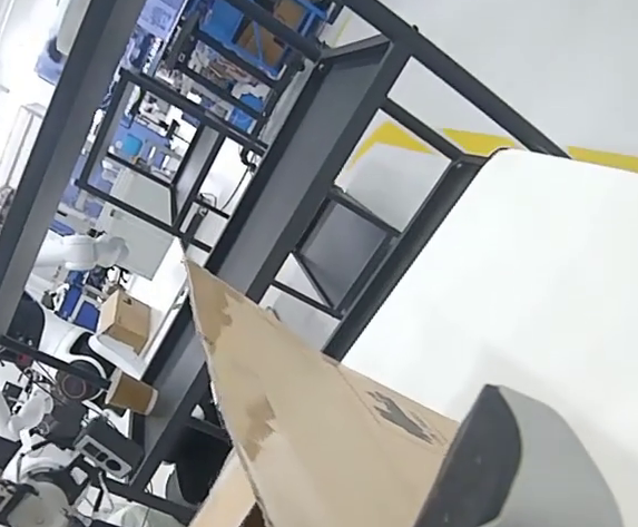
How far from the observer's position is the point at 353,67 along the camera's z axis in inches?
33.69

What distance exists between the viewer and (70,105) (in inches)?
26.32

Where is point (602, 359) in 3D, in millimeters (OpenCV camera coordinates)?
(193, 69, 397)

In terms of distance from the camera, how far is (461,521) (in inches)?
3.22

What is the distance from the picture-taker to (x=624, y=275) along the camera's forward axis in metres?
0.42

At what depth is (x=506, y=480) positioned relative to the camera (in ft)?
0.26

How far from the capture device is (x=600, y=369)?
0.39m

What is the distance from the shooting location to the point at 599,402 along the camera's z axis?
0.38 meters

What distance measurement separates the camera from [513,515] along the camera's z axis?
0.249 ft

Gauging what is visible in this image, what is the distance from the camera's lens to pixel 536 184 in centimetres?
55.5

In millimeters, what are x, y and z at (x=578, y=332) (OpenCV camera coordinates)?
(187, 54, 425)
